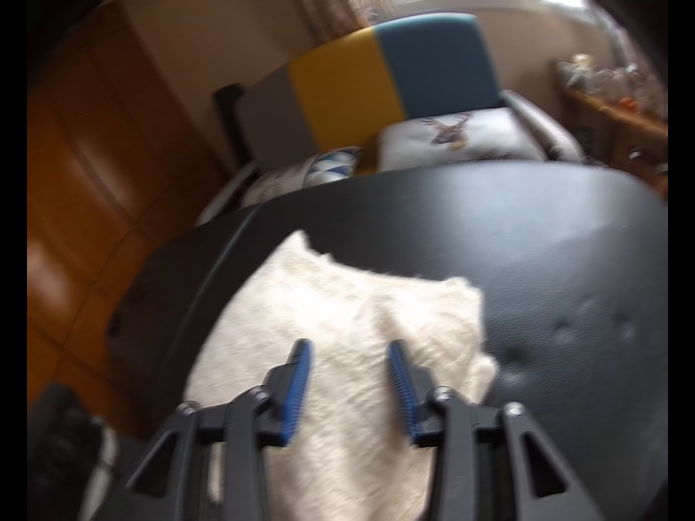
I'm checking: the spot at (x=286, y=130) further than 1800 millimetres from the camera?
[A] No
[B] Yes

A

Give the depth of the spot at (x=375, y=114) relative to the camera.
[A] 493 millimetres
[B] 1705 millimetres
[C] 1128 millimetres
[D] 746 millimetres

D

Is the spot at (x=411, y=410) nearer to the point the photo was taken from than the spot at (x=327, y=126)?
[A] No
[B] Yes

B

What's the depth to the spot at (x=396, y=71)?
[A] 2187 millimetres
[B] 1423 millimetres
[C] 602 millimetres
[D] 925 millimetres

C

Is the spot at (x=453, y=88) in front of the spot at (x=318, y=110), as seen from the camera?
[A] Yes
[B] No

A

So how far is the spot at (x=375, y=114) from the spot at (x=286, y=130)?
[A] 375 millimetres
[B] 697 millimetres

A

